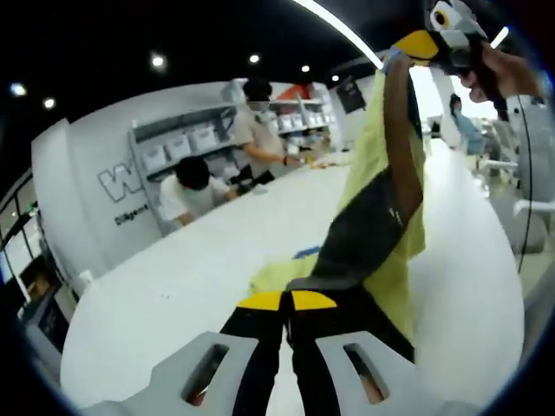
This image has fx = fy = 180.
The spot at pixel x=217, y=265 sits 0.325 metres from the camera.
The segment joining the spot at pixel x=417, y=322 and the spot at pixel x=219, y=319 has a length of 0.225 metres.
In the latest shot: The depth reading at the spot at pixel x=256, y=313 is 0.081 metres.
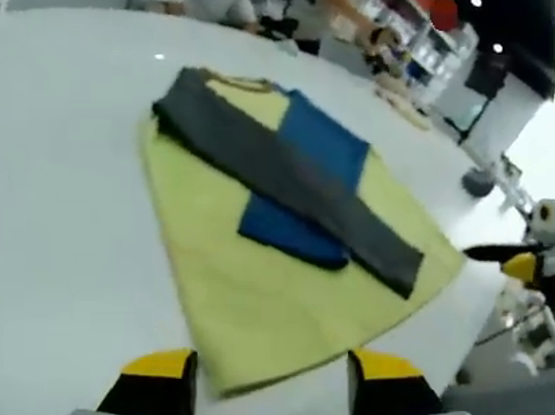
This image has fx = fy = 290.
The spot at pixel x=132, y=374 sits 0.076 metres from the camera.
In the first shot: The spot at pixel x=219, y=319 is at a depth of 0.197 metres.
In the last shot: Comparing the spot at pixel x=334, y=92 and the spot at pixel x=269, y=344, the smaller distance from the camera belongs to the spot at pixel x=269, y=344.
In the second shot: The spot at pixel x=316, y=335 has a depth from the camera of 0.167 metres.
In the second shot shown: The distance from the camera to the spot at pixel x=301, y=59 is 0.960 metres.
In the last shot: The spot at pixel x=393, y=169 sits 0.467 metres from the camera.
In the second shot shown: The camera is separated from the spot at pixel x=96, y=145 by 0.202 metres.
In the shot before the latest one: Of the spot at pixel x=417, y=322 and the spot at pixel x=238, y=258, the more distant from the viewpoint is the spot at pixel x=238, y=258.
